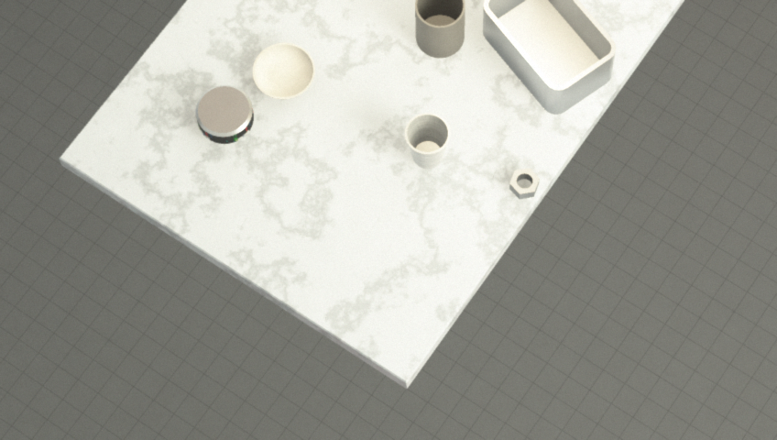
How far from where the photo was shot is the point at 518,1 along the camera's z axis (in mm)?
3314

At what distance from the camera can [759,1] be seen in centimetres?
432.5

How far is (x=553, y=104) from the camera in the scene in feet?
10.587

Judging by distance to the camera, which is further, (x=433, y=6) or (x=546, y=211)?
(x=546, y=211)

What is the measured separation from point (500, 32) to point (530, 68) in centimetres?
7.2

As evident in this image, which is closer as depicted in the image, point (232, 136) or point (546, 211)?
point (232, 136)

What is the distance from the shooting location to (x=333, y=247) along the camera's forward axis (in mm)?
3185

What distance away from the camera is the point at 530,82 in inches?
127.75

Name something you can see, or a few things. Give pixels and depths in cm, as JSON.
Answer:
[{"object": "cup", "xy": [427, 139], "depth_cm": 323.9}, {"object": "bin", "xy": [551, 49], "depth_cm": 329.8}]

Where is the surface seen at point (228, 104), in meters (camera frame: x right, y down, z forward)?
(-0.238, -0.173, 3.239)

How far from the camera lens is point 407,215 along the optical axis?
3202 mm

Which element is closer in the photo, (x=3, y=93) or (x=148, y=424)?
(x=148, y=424)

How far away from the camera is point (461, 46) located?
130.07 inches

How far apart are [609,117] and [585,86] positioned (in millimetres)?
1017

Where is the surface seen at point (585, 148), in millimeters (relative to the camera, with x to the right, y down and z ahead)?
(382, -139, 4211)

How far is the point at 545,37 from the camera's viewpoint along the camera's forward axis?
3.306 m

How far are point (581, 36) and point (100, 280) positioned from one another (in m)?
1.245

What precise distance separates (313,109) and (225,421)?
937 mm
